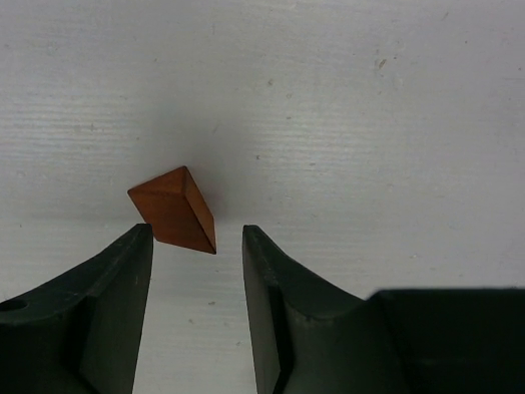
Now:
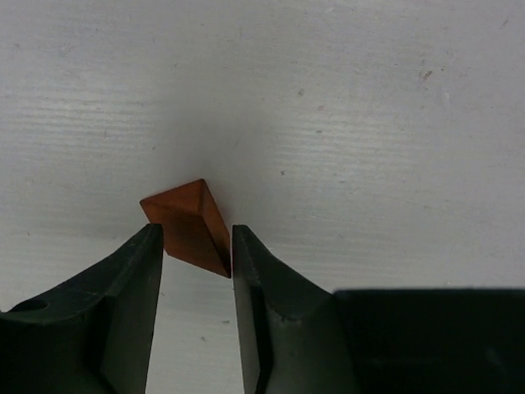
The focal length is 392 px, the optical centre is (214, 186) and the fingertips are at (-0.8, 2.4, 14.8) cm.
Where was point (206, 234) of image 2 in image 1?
[191, 215]
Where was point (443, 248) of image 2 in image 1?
[407, 222]
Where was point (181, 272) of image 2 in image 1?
[167, 255]
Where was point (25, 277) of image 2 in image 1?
[18, 268]
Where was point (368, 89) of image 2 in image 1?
[330, 77]
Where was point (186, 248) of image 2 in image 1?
[172, 230]
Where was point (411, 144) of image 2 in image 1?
[372, 127]
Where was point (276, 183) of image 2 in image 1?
[252, 168]
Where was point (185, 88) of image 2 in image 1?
[165, 82]
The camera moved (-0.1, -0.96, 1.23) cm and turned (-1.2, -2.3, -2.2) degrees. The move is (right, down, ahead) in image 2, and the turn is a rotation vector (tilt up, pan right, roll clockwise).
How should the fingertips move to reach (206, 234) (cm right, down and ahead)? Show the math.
In image 1: (191, 215)
Lens distortion: small
Without the rotation = (191, 215) rotated by (1.2, 2.3, 2.2) degrees = (206, 206)
Shift in y = 206 - 234 = -28 px
Pixels from centre = 206 - 186 = 20 px
Depth = (focal length * move down - pixels from centre * move ahead) / shift = (392 * (-0.96) - 20 * 1.23) / (-28) = (-376.32 - 24.6) / (-28) = -400.92 / (-28) = 14.3 cm
Right of the camera = (x - centre x) * depth / focal length = (206 - 214) * 14.3 / 392 = -0.3 cm
Down from the camera = (y - centre y) * depth / focal length = (234 - 186) * 14.3 / 392 = 1.8 cm
From the fingertips = (right, down, depth) - fingertips = (-0.3, 1.8, 14.3) - (-0.8, 2.4, 14.8) = (0.5, -0.6, -0.5) cm
Between the fingers? yes
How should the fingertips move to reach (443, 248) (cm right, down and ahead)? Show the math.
In image 1: (407, 222)
Lens distortion: small
Without the rotation = (407, 222) rotated by (1.2, 2.3, 2.2) degrees = (425, 222)
Shift in y = 222 - 248 = -26 px
Pixels from centre = 222 - 186 = 36 px
Depth = (focal length * move down - pixels from centre * move ahead) / shift = (392 * (-0.96) - 36 * 1.23) / (-26) = (-376.32 - 44.28) / (-26) = -420.6 / (-26) = 16.2 cm
Right of the camera = (x - centre x) * depth / focal length = (443 - 214) * 16.2 / 392 = 9.5 cm
Down from the camera = (y - centre y) * depth / focal length = (248 - 186) * 16.2 / 392 = 2.6 cm
From the fingertips = (right, down, depth) - fingertips = (9.5, 2.6, 16.2) - (-0.8, 2.4, 14.8) = (10.3, 0.2, 1.4) cm
Between the fingers? no
